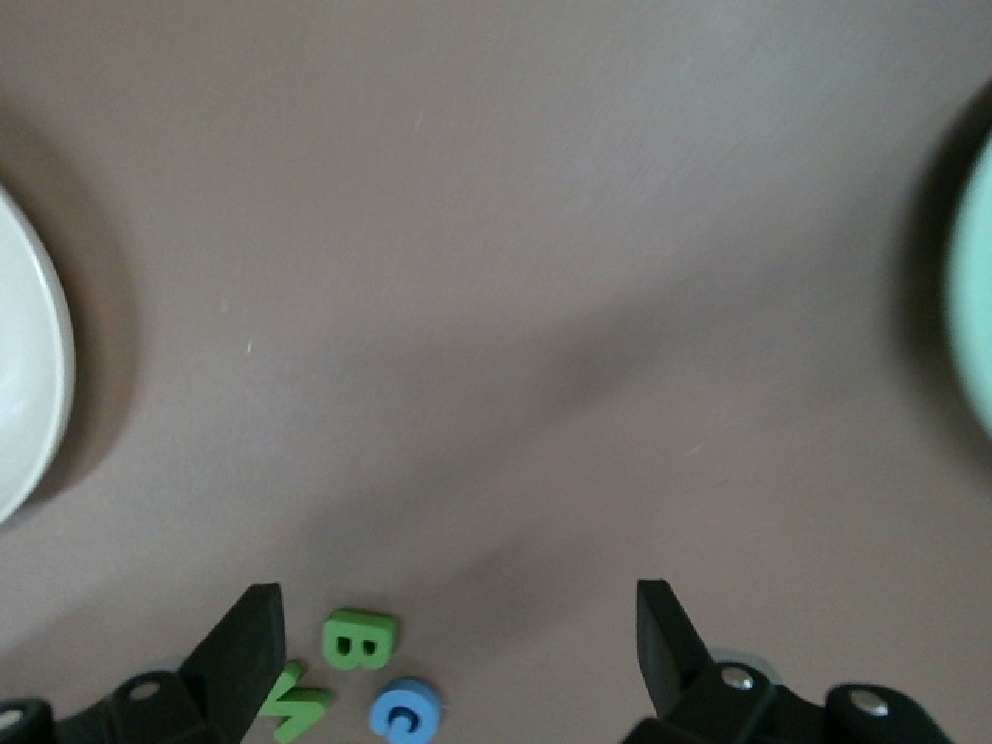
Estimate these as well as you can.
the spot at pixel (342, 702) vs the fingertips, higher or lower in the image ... lower
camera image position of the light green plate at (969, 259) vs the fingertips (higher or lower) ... higher
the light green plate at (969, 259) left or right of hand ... right
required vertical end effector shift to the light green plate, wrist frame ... up by 9.4 cm
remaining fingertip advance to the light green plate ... 5.1 cm
